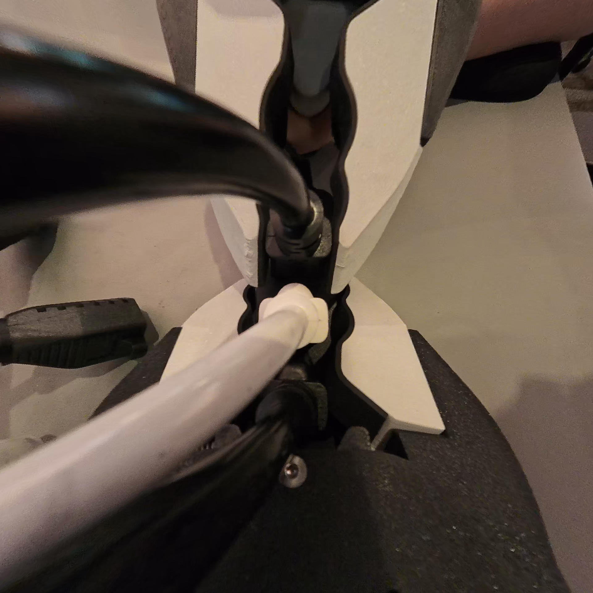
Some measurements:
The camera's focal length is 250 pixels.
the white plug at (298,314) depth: 0.072 m
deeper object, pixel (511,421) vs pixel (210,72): Pixel (511,421)
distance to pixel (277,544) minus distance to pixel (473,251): -0.123 m
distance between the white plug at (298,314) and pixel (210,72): 0.077 m
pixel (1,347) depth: 0.090 m
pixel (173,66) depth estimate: 0.075 m
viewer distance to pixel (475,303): 0.154 m
